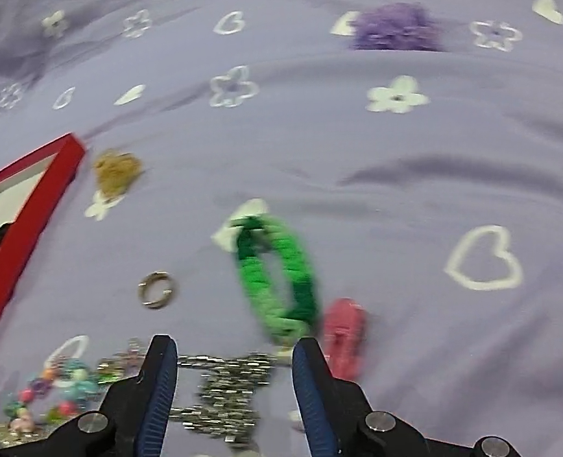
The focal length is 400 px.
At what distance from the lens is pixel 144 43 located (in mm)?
458

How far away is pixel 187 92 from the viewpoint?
360 millimetres

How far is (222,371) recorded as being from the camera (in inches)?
7.23

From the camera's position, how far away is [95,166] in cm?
30.8

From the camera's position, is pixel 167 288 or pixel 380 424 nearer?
pixel 380 424

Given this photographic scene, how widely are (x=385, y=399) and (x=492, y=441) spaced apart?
78 millimetres

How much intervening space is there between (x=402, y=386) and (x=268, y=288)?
3.23 inches

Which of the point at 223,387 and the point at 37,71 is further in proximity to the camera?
the point at 37,71

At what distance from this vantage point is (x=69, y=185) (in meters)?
0.36

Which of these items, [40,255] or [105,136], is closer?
[40,255]

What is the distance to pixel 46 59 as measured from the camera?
49.5cm

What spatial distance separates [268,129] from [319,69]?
0.235 feet

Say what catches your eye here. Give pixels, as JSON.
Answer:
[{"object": "silver chain", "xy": [227, 396]}]

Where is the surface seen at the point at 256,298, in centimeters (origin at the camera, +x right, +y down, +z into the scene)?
(-1.2, 3.5, 19.5)

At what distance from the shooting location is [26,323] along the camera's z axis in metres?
0.25

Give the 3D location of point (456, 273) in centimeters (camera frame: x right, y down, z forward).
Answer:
(8.2, 2.0, 17.3)

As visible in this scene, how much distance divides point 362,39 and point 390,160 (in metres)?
0.14

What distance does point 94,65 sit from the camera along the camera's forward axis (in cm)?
47.5
